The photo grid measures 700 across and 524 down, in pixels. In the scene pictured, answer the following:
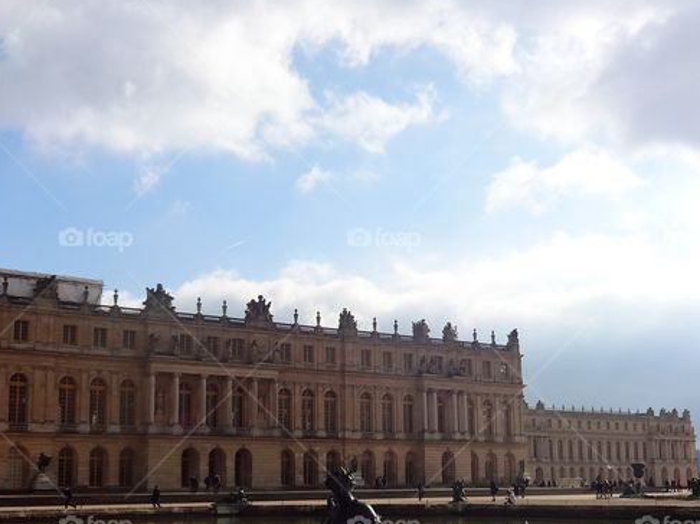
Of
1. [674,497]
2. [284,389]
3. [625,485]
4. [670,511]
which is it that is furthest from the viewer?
[284,389]

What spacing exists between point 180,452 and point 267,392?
8.85 metres

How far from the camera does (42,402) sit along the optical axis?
63203 mm

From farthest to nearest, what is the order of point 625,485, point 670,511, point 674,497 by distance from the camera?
point 625,485
point 674,497
point 670,511

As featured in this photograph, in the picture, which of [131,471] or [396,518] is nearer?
[396,518]

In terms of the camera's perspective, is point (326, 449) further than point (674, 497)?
Yes

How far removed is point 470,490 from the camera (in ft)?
227

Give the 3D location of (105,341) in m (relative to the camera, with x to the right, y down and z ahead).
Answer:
(-17.55, 5.83, 67.12)

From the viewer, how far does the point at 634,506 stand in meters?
40.5

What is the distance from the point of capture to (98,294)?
2807 inches

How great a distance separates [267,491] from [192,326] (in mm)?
14884

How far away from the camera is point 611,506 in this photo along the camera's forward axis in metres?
40.9

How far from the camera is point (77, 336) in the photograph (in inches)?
2592

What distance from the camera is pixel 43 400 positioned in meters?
63.3

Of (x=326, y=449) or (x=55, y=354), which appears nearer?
(x=55, y=354)

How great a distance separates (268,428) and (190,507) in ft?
89.6

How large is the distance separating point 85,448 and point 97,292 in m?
12.6

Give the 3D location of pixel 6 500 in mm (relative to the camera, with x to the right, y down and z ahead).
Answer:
(-18901, 13162, 50784)

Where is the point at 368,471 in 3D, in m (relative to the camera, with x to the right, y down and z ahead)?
(1.52, 17.73, 77.75)

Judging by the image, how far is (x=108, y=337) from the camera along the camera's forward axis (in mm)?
67323

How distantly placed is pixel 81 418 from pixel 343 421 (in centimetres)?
2223

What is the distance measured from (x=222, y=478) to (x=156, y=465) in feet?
19.2

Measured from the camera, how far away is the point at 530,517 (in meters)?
42.5
